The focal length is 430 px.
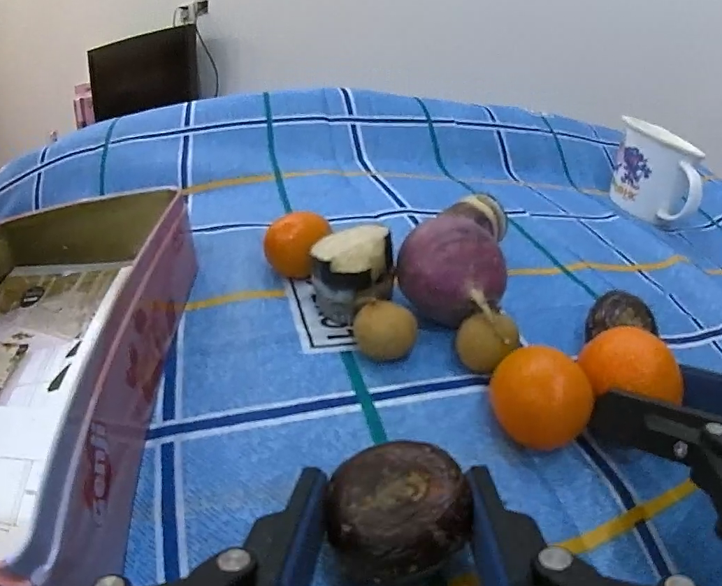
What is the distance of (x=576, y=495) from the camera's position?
123mm

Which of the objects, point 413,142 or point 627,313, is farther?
point 413,142

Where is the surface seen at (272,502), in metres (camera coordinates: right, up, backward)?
(-0.029, -0.065, -0.122)

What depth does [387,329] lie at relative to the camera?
172mm

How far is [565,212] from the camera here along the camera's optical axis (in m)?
0.341

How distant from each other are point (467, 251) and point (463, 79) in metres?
1.306

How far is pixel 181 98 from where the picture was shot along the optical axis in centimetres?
155.1

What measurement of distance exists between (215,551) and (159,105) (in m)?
1.957

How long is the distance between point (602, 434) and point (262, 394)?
0.128 m

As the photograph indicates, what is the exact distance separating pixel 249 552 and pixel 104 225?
0.713 ft

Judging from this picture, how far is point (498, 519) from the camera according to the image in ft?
0.268

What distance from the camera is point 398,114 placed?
15.84 inches

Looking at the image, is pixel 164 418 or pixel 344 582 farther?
pixel 164 418

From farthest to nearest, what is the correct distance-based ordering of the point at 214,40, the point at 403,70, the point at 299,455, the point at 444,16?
1. the point at 214,40
2. the point at 403,70
3. the point at 444,16
4. the point at 299,455

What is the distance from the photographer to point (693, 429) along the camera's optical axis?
96 millimetres

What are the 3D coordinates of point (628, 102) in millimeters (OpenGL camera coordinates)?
(794, 638, -1043)

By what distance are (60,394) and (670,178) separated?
50.1 cm

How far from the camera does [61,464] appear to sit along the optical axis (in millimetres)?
84

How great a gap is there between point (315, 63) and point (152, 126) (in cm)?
126.9

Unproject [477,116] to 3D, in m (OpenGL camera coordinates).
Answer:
(0.118, 0.194, -0.420)

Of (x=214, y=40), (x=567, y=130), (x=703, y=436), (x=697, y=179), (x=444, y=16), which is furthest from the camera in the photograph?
(x=214, y=40)

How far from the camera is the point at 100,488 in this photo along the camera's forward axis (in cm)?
10.0

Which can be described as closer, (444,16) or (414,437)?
(414,437)
